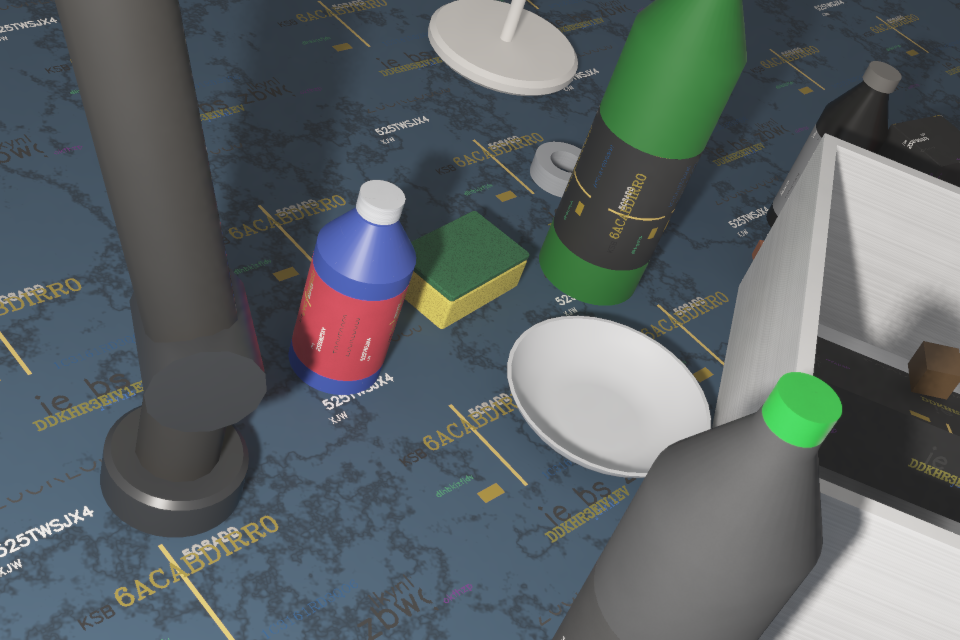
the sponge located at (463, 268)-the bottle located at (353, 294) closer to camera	the bottle
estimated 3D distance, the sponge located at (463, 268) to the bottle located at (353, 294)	16.5cm
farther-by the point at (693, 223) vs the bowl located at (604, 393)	20.8cm
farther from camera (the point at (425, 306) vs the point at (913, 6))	the point at (913, 6)
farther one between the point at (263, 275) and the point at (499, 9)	the point at (499, 9)
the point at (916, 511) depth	97.7cm
